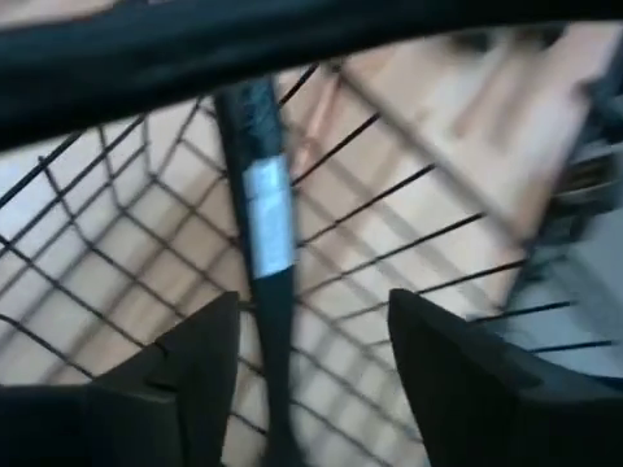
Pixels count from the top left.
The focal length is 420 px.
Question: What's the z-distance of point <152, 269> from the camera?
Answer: 235 mm

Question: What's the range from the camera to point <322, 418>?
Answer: 273 mm

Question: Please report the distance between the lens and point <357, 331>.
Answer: 300 mm

